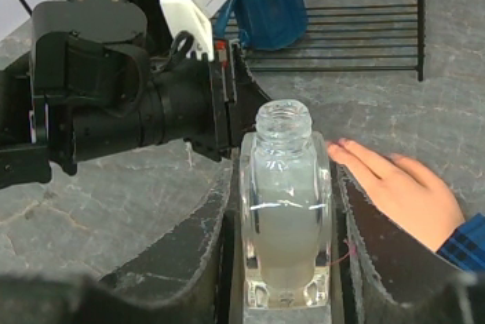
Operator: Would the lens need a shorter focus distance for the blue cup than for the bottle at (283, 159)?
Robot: no
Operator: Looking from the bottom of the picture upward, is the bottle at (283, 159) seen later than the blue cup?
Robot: no
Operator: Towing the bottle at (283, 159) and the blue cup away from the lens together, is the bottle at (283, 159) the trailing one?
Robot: yes
